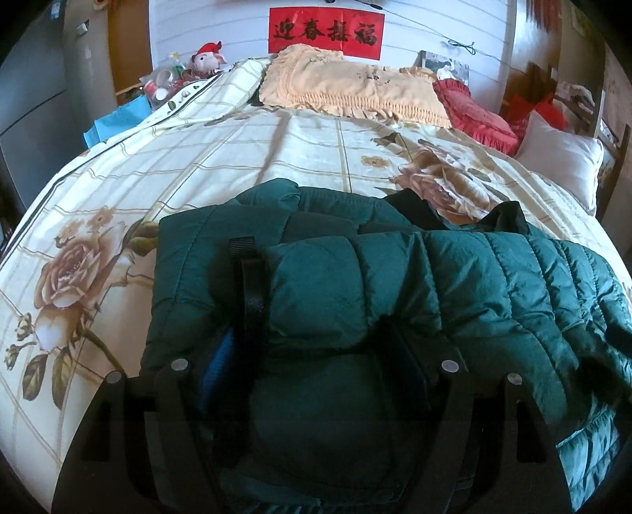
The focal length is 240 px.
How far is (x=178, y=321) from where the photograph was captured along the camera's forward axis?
100 millimetres

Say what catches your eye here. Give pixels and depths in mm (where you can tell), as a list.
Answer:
- large dark green quilted jacket [454, 285]: 99 mm
- red cushion [474, 111]: 613 mm
- white pillow [561, 158]
- sleeve [316, 289]: 97 mm
- yellow fringed pillow [348, 87]: 640 mm
- floral bedspread [237, 158]: 318 mm

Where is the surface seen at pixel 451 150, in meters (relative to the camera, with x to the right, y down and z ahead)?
(0.282, -0.219, 0.401)

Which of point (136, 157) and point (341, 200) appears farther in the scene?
point (136, 157)

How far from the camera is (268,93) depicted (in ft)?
2.133

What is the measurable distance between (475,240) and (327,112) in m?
0.715

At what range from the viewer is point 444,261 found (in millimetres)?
104

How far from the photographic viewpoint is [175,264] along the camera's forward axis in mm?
118

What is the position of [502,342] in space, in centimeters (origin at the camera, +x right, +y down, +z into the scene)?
(9.2, 4.0, 8.6)

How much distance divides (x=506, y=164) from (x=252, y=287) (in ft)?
2.068

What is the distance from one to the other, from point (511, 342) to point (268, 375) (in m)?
0.116

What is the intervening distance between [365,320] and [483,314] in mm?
60

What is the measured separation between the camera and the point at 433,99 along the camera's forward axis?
64.4cm

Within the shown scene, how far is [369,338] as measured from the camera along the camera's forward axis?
0.321 feet

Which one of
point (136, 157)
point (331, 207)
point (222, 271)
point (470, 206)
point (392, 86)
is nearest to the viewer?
point (222, 271)

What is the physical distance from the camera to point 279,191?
0.181m

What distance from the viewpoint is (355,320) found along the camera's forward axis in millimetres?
98

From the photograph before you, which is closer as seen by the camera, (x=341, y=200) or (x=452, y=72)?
(x=341, y=200)
